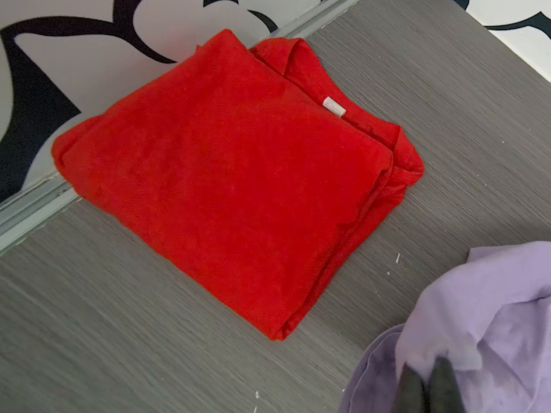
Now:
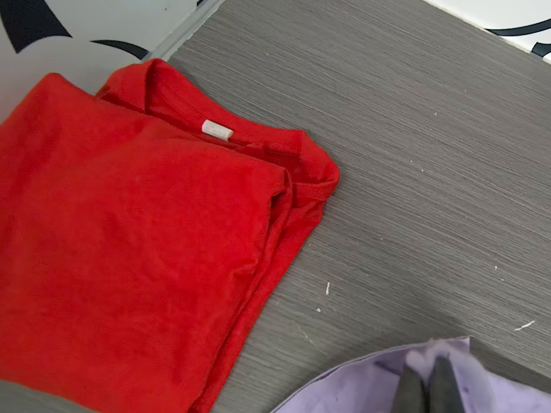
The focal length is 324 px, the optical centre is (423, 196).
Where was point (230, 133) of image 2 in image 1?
[343, 112]
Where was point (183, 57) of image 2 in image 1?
[315, 42]
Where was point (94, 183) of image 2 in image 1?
[247, 122]
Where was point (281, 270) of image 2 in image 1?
[367, 232]
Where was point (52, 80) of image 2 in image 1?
[227, 35]
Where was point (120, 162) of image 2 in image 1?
[269, 112]
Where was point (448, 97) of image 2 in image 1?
[515, 131]
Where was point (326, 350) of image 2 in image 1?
[389, 308]
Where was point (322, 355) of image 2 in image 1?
[385, 311]
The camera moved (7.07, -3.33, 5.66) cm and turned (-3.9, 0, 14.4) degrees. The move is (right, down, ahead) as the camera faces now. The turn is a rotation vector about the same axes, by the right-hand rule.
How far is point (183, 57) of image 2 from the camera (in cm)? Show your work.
Same point in image 1: (315, 42)
Lens distortion: small, but non-square pixels can throw off triangulation
Estimated depth: about 33.5 cm
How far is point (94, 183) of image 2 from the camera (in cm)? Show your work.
Same point in image 1: (247, 122)
Lens distortion: small
With the camera's turn undone = (247, 122) rotated by (3.9, 0, -14.4) degrees = (229, 146)
Shift in x = 229 - 94 = 135 px
Pixels from centre = 229 - 423 = -194 px
Depth = (focal length * move right - pixels from centre * move ahead) / shift = (324 * 7.07 - (-194) * 5.66) / 135 = (2290.68 - (-1098.04)) / 135 = 3388.72 / 135 = 25.1 cm
